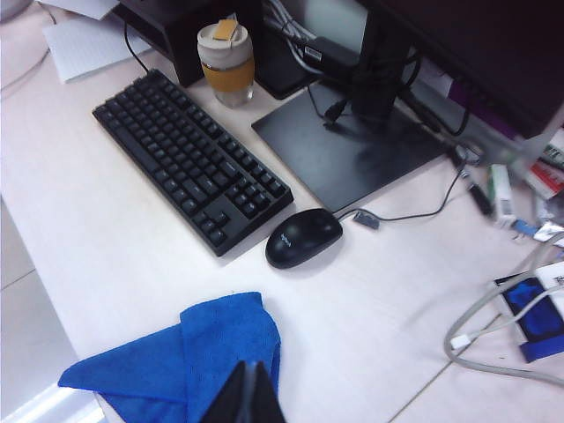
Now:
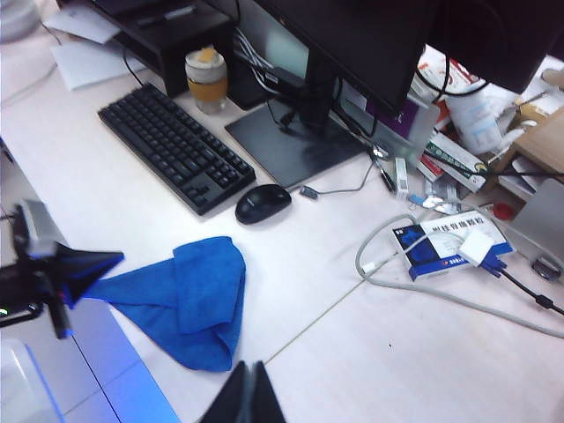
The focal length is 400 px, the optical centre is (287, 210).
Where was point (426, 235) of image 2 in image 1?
[545, 291]
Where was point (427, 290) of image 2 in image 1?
[550, 378]
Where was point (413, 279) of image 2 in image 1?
[528, 361]
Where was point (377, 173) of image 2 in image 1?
[464, 186]
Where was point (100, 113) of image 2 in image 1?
[94, 113]
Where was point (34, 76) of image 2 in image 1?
[23, 66]
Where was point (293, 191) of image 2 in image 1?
[344, 217]
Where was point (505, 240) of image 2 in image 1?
out of view
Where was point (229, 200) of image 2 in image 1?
[257, 233]
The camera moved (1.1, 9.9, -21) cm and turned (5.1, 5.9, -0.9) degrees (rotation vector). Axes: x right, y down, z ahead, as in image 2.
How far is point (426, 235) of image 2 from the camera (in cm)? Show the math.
In image 1: (545, 291)
Lens distortion: small
Without the rotation = (545, 291) rotated by (-5.1, -5.9, 0.9) degrees = (493, 327)
Disparity in y = 327 − 235 = 92 px
Pixels from centre = 327 − 210 = 117 px
Depth = (focal length × move down − pixels from centre × move ahead) ÷ disparity = (400 × 9.9 − 117 × (-21)) ÷ 92 = (3960 − (-2457)) ÷ 92 = 6417 ÷ 92 = 69.8 cm
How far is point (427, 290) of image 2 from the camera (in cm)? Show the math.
In image 1: (550, 378)
Lens distortion: small
Without the rotation = (550, 378) rotated by (-5.1, -5.9, 0.9) degrees = (501, 414)
Disparity in y = 414 − 290 = 124 px
Pixels from centre = 414 − 210 = 204 px
Depth = (focal length × move down − pixels from centre × move ahead) ÷ disparity = (400 × 9.9 − 204 × (-21)) ÷ 124 = (3960 − (-4284)) ÷ 124 = 8244 ÷ 124 = 66.5 cm
